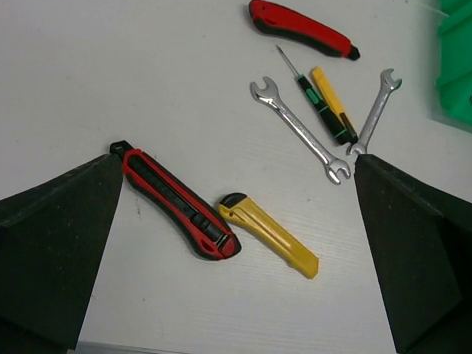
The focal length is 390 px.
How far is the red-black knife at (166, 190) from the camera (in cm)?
37.0
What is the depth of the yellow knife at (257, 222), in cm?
41.3
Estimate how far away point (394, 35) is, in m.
0.548
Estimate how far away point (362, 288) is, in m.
0.419
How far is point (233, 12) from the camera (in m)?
0.474
